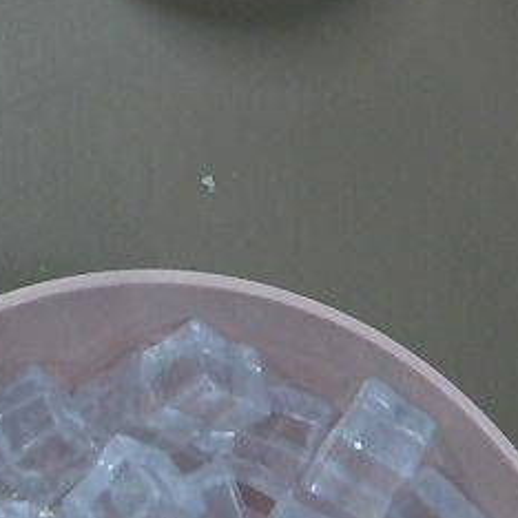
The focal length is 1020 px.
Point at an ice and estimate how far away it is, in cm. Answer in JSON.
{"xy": [38, 446], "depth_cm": 23.8}
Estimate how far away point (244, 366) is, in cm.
24.9
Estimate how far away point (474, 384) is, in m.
0.351
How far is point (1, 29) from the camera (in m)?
0.349
